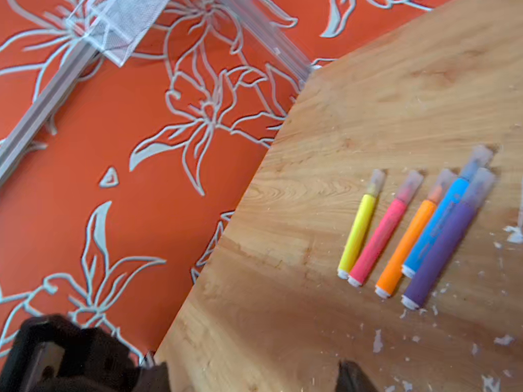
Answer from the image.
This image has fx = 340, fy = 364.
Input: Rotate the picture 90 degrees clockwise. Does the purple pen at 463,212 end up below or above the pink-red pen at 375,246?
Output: Below.
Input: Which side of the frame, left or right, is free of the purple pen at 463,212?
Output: Left.
